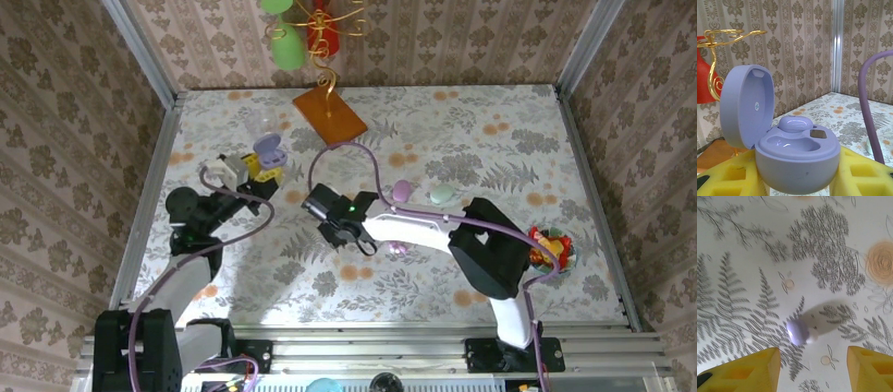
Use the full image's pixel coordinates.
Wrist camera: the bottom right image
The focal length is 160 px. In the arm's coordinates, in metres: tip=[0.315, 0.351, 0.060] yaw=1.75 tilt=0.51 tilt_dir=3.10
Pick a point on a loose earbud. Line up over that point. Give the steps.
Loose earbud: at (799, 331)
Going straight down, the gripper lands at: (807, 339)
Offset right in the image: about -0.006 m
Offset up in the image: about 0.006 m
Image right, in the arm's axes = (cos(yaw), sin(yaw)) = (cos(1.75), sin(1.75)) = (-0.178, 0.984)
Image up, in the arm's axes = (-sin(yaw), cos(yaw)) = (-0.984, -0.178)
Move = offset right * image right + offset up * image up = -0.006 * (-0.178, 0.984) + 0.006 * (-0.984, -0.178) = (-0.005, -0.007) m
New position = tip + move = (0.315, 0.351) + (-0.005, -0.007) = (0.310, 0.344) m
Distance to move = sqrt((-0.005)^2 + (-0.007)^2) = 0.009 m
Lined up before the move (within 0.02 m)? 0.009 < 0.02, so yes
